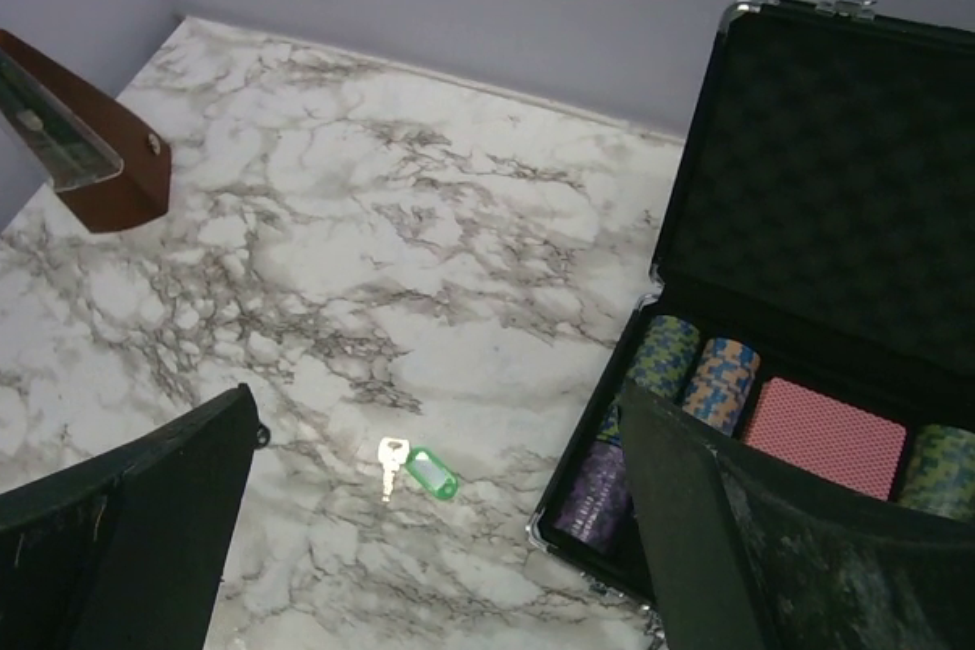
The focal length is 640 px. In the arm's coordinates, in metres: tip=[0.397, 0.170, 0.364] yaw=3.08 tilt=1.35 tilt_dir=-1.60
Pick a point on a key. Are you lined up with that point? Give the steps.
Key: pixel (395, 451)
Spot straight below the gripper: (542, 566)
Error right in the picture ≈ -0.111 m
Error up in the picture ≈ 0.089 m
Picture right, in the arm's axes = (cos(yaw), sin(yaw)) = (cos(3.08), sin(3.08)) = (-0.998, 0.062)
Picture up, in the arm's axes = (-sin(yaw), cos(yaw)) = (-0.062, -0.998)
Move = error right × picture right + error up × picture up = -0.111 × (-0.998, 0.062) + 0.089 × (-0.062, -0.998) = (0.105, -0.096) m
Goal = tip + move = (0.397, 0.170) + (0.105, -0.096) = (0.502, 0.074) m
Length of the move = √(0.105² + (-0.096)²) = 0.142 m
Lined up (within 0.02 m)? 0.142 ≥ 0.02, so no
